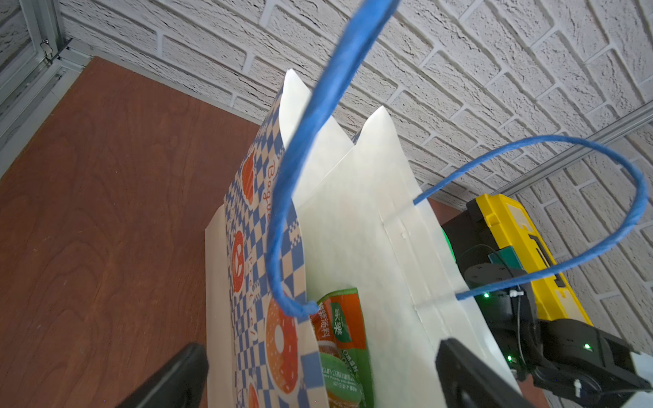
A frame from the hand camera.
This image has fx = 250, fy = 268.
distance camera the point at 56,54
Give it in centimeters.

39.1

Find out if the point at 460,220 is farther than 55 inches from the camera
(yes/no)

No

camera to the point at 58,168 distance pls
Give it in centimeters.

30.5

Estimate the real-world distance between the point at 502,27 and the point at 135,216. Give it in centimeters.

67.9

